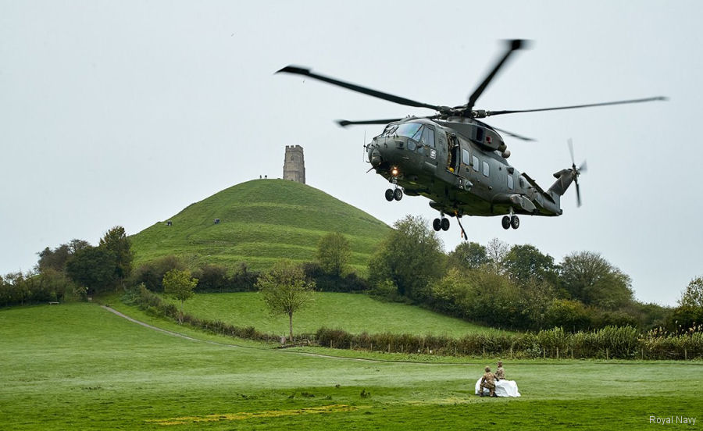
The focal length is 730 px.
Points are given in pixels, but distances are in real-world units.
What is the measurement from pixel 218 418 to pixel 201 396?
8679 millimetres

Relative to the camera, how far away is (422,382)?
136 feet

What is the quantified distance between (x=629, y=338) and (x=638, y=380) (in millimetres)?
17974

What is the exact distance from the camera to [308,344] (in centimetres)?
7938

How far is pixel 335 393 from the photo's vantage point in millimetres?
36281

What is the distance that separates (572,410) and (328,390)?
44.6ft

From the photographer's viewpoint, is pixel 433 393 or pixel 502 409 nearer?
pixel 502 409

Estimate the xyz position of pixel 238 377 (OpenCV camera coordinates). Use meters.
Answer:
(-7.43, 10.67, 48.31)

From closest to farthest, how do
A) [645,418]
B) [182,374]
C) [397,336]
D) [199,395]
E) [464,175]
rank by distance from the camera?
[645,418] < [464,175] < [199,395] < [182,374] < [397,336]

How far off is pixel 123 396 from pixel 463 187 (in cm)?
1976

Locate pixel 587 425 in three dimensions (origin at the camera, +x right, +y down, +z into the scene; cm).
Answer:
(787, 703, 2452)

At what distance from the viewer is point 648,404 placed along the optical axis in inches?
1136

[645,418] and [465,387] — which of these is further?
[465,387]

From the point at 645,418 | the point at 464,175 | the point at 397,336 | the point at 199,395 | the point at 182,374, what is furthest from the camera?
the point at 397,336

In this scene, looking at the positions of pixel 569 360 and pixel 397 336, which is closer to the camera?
pixel 569 360

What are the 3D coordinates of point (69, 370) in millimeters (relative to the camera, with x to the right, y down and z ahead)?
(-20455, 11263, 53312)

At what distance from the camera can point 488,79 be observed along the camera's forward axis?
2502cm

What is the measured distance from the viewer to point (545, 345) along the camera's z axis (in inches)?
2421

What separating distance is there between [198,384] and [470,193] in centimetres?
2137

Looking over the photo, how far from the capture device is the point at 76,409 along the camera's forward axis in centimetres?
3117

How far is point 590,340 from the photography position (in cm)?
5941

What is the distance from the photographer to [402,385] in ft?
132

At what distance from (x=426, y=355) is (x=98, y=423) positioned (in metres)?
42.2
